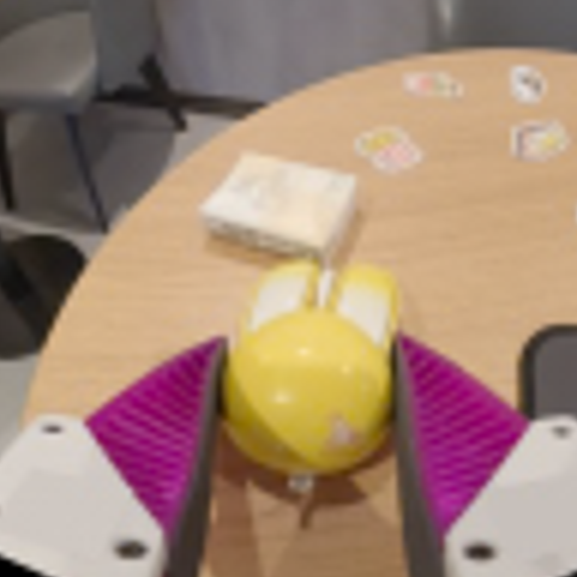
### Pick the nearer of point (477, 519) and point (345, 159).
point (477, 519)

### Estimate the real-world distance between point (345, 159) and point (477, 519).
23.8 cm

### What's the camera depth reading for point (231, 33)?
141.1 cm

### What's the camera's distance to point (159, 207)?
27.9 cm

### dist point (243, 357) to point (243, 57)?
149.9 cm

